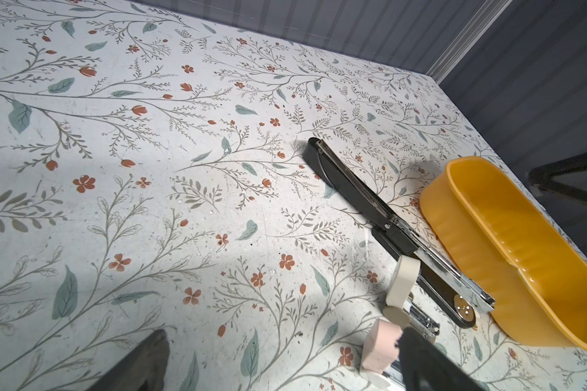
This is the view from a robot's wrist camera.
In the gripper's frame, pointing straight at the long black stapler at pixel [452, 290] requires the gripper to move down.
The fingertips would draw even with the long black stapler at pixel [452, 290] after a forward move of 0.147 m.
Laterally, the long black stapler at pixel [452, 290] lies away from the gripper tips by 0.208 m to the right.
